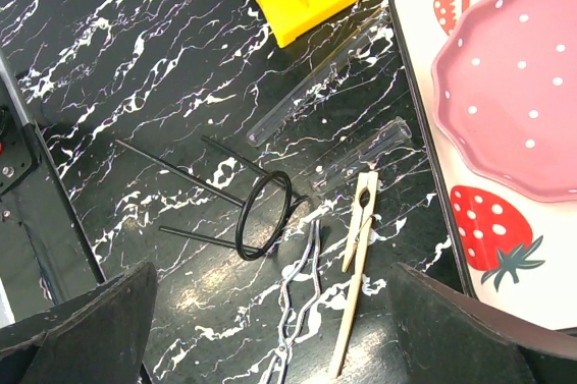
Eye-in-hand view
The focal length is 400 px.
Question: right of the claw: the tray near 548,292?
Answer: yes

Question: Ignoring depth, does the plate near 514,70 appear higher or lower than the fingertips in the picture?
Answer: In the picture, the plate near 514,70 appears higher than the fingertips.

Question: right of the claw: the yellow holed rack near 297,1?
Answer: yes

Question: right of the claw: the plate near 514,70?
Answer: yes

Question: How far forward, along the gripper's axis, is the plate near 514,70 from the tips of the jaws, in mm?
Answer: I'd say 222 mm.

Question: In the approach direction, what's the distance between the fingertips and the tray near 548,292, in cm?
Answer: Looks like 6.6 cm.

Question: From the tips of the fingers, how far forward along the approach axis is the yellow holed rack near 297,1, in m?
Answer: 0.355 m along the approach axis.

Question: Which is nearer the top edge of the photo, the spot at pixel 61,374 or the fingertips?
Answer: The fingertips are closer to the top edge than the spot at pixel 61,374.

